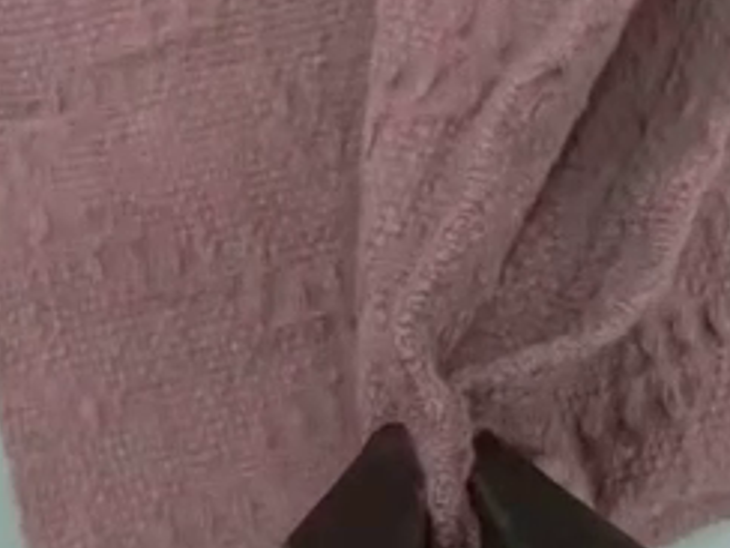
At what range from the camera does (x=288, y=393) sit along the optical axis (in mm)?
133

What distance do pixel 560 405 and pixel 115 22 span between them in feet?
0.26

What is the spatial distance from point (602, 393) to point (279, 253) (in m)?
0.05

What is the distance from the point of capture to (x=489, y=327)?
0.13m

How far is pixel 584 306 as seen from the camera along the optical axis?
129 mm

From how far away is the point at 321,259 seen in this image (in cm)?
13.3

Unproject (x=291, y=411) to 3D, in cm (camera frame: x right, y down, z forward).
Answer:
(-1.0, 1.9, 13.3)

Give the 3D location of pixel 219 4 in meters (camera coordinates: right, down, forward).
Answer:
(-0.019, -0.036, 0.130)

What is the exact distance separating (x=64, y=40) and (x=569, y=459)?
3.46 inches

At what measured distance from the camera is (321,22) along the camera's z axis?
0.13 metres

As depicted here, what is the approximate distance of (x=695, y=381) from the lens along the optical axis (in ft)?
0.44

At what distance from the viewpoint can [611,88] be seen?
0.13 m

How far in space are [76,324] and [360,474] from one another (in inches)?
2.16

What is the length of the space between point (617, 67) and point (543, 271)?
30 mm

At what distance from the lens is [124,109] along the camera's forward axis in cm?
12.9

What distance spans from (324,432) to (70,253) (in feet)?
0.14

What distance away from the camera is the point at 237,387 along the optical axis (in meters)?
0.13

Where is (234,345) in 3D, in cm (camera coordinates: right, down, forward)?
(-1.8, 1.0, 13.2)
